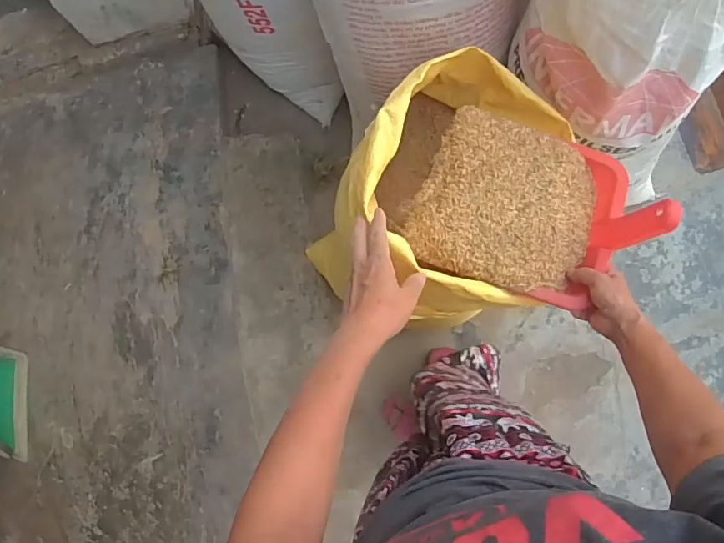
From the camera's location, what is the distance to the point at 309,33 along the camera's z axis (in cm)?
106.4

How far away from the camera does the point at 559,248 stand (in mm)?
630

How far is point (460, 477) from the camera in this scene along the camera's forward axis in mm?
457

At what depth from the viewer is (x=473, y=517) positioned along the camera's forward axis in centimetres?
31.3

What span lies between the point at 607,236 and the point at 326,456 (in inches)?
17.73

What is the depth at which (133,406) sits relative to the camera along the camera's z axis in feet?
4.167

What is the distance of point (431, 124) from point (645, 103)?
392 millimetres

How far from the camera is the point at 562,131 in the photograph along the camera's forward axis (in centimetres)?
75.0

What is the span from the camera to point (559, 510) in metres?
0.255

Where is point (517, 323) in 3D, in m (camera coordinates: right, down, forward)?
(0.419, 0.142, 1.333)

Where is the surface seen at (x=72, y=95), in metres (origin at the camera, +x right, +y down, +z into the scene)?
(-0.945, -0.550, 1.394)

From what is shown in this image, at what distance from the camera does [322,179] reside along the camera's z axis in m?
1.406

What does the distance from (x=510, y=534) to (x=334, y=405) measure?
20.4cm

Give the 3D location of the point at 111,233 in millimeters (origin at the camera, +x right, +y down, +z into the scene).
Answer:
(-708, -99, 1323)

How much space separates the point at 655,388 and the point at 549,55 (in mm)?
524

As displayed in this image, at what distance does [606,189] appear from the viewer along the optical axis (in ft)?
2.157
